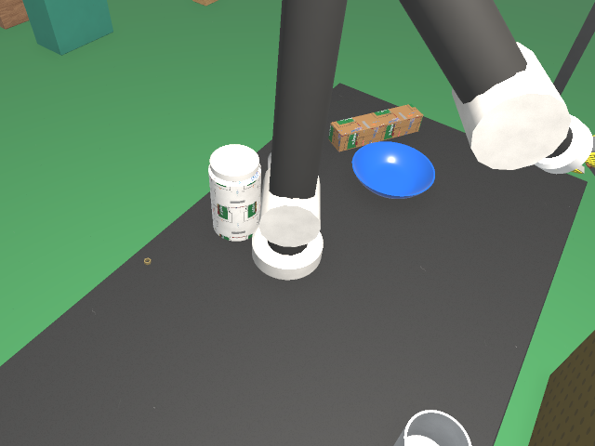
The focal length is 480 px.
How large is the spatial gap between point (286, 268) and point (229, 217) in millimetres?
121

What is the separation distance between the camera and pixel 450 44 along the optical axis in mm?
431

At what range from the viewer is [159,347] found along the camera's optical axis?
666 millimetres

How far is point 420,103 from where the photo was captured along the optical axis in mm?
2289

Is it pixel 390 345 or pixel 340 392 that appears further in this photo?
pixel 390 345

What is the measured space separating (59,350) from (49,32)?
2139 millimetres

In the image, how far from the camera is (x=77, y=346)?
65.8cm

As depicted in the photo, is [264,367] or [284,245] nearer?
[264,367]

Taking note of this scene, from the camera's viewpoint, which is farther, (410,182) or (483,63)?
(410,182)

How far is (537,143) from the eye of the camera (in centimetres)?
45.3

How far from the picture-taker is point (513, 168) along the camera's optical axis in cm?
47.6

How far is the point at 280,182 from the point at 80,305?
0.344m

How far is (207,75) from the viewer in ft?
7.640

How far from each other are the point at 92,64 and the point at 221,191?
77.28 inches

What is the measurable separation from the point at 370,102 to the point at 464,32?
70.2cm

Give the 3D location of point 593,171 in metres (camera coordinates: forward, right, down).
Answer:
(0.645, 0.394, -0.069)

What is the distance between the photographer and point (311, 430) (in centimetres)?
60.3

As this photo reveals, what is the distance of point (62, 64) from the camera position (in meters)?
2.309

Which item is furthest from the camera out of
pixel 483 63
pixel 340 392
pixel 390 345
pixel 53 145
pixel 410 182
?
pixel 53 145

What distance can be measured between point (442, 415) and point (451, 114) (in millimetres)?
1916

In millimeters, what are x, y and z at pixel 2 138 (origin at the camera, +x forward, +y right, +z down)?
(1911, -1164, -332)

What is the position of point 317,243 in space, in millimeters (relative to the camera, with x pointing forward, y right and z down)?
(766, 32, 33)

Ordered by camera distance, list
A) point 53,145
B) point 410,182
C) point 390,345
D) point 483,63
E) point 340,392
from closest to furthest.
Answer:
point 483,63, point 340,392, point 390,345, point 410,182, point 53,145
